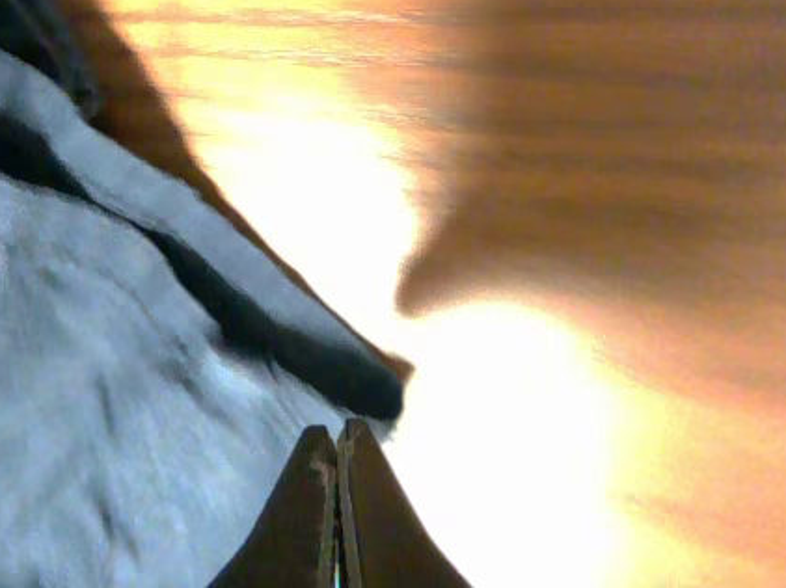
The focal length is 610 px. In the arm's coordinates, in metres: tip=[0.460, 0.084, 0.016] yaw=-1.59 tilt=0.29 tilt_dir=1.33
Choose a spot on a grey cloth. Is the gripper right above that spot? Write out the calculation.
Grey cloth: pixel (45, 367)
Where the gripper would land: (367, 387)
Error right in the picture ~ -0.066 m
Error up in the picture ~ -0.001 m
Picture right, in the arm's axes = (cos(yaw), sin(yaw)) = (cos(-1.59), sin(-1.59)) = (-0.019, -1.000)
Picture up, in the arm's axes = (-sin(yaw), cos(yaw)) = (1.000, -0.019)
Move = error right * picture right + error up * picture up = -0.066 * (-0.019, -1.000) + (-0.001) * (1.000, -0.019) = (0.000, 0.066) m
Target = tip + move = (0.460, 0.084) + (0.000, 0.066) = (0.460, 0.150) m
Length of the move = sqrt(0.000**2 + 0.066**2) = 0.066 m
Lined up (within 0.02 m)? 0.066 >= 0.02, so no
